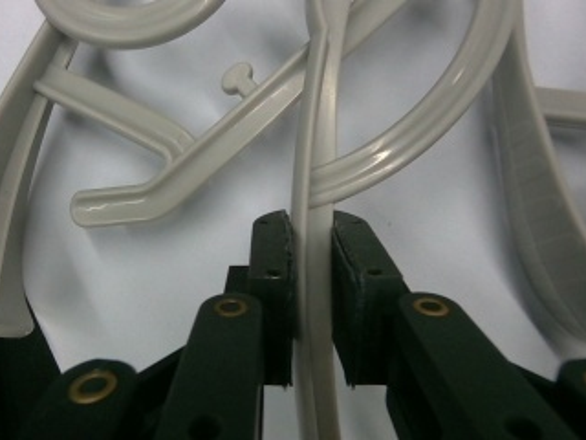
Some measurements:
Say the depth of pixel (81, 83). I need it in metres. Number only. 0.111
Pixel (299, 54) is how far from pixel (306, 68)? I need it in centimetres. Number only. 1.0
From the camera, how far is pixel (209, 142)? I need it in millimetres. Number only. 105
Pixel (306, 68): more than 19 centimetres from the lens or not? No.
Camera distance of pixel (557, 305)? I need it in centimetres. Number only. 11.0
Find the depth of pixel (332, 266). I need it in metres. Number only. 0.087
